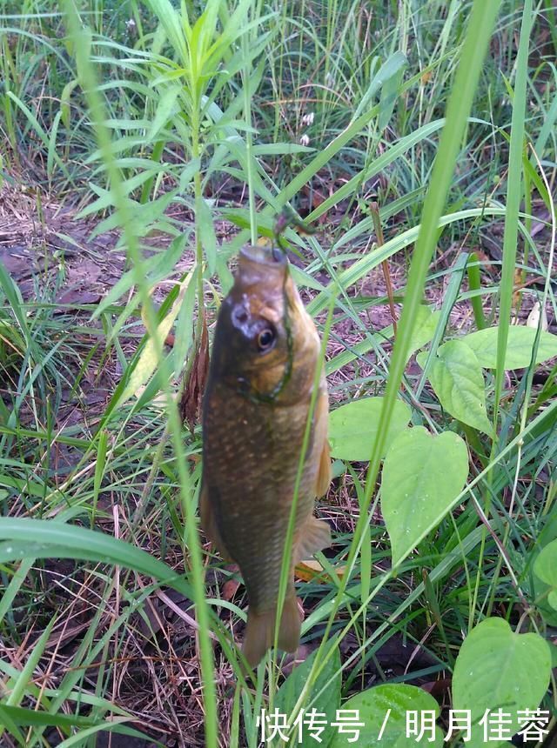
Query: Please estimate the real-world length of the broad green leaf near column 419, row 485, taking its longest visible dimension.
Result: 6.3 cm
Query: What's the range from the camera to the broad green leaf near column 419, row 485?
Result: 43.6 cm
